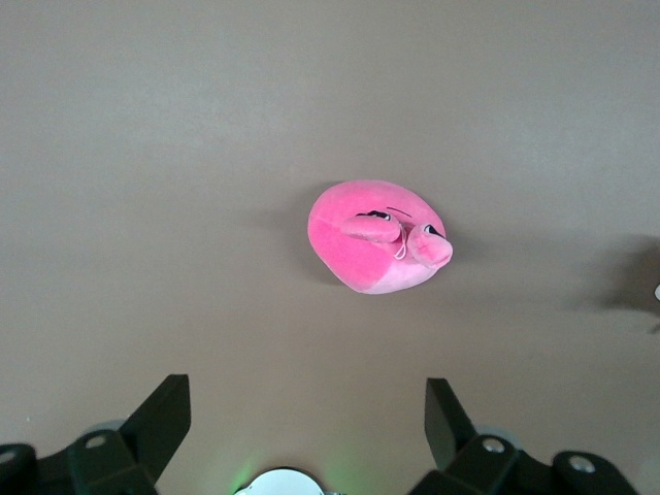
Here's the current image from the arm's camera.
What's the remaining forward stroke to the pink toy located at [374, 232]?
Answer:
0.26 m.
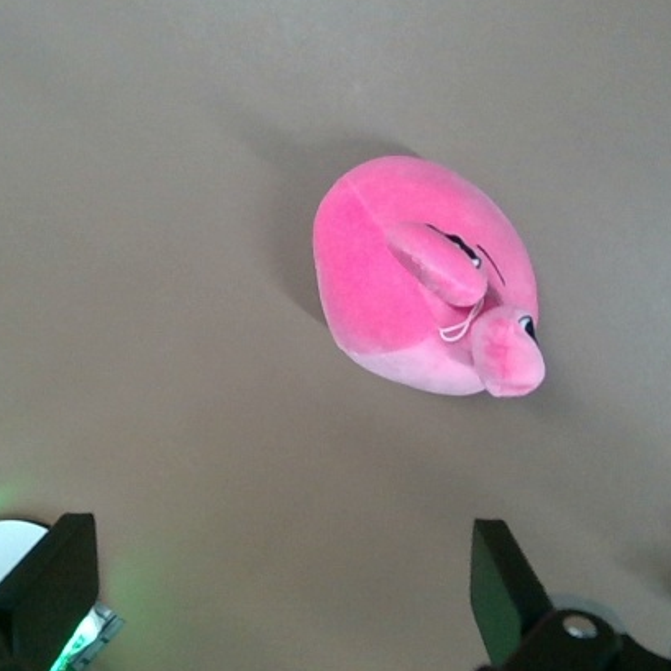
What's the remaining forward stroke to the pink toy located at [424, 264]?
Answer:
0.19 m.
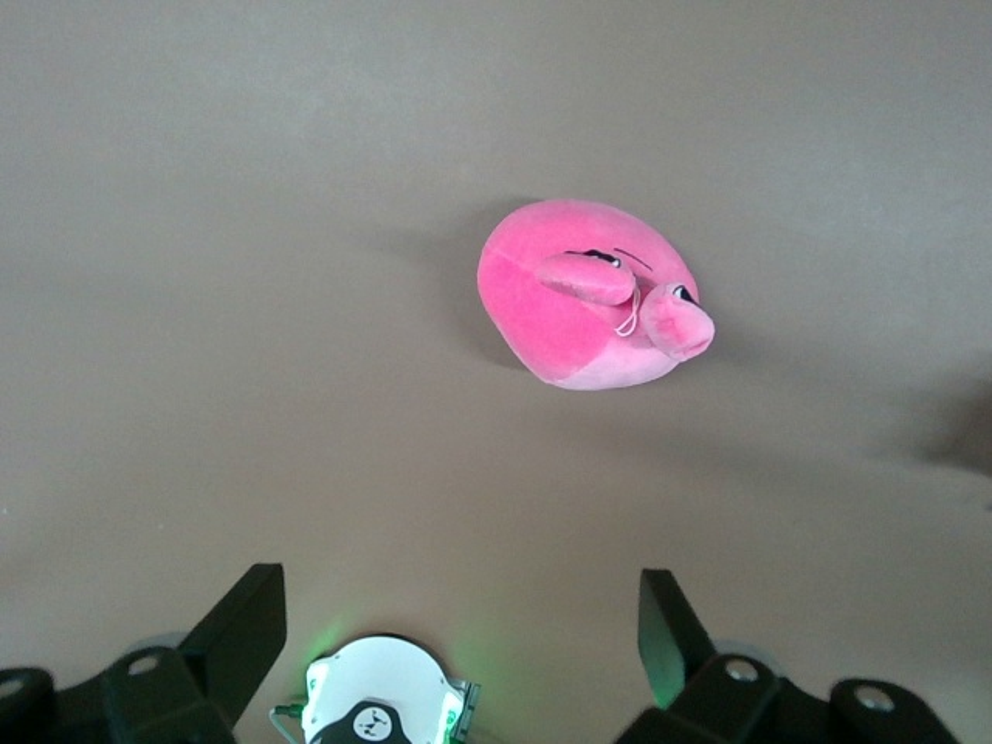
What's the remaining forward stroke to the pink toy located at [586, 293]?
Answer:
0.22 m.
